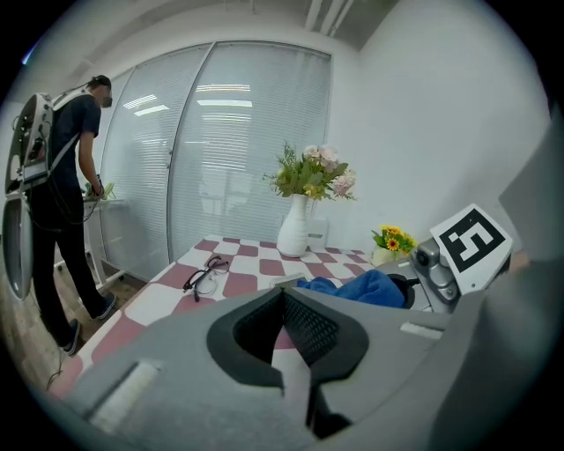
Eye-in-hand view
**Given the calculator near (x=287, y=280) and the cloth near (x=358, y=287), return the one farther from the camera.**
the calculator

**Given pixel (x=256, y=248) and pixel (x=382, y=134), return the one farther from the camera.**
pixel (x=382, y=134)

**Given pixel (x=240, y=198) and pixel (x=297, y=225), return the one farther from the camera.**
pixel (x=240, y=198)

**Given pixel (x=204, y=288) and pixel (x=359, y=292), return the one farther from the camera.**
pixel (x=204, y=288)

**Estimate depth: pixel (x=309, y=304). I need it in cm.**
about 7.6 centimeters

